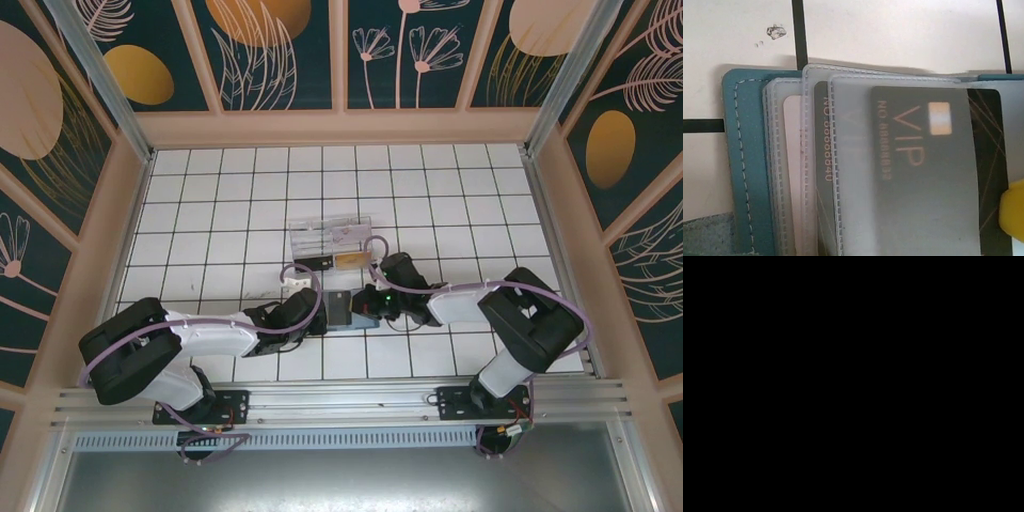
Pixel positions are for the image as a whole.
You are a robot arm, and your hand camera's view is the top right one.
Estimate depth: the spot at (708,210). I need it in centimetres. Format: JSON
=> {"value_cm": 8.8}
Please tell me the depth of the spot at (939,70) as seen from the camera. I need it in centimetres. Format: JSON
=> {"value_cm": 13.7}
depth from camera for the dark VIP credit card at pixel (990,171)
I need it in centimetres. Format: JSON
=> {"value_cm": 12.1}
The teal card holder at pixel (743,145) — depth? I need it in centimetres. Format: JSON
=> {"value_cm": 9.1}
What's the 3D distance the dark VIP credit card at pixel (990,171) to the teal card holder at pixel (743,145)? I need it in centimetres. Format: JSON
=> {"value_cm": 8.6}
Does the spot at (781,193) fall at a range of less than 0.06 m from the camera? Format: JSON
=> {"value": false}
